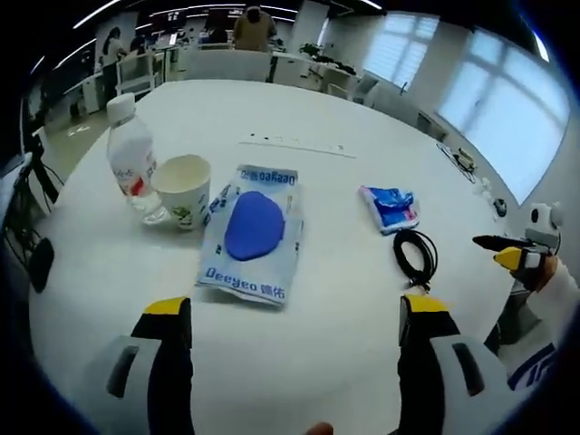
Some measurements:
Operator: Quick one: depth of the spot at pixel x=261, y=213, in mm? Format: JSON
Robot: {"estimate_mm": 266}
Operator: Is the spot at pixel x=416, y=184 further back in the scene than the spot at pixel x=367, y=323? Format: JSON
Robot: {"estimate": true}
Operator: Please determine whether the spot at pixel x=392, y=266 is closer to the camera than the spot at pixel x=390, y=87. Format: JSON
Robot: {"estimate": true}
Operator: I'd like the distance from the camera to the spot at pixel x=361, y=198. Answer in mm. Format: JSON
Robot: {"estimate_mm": 365}
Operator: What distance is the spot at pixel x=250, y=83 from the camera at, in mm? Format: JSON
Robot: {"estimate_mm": 704}
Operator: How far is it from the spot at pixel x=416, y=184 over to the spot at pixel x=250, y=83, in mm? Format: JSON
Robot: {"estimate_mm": 791}
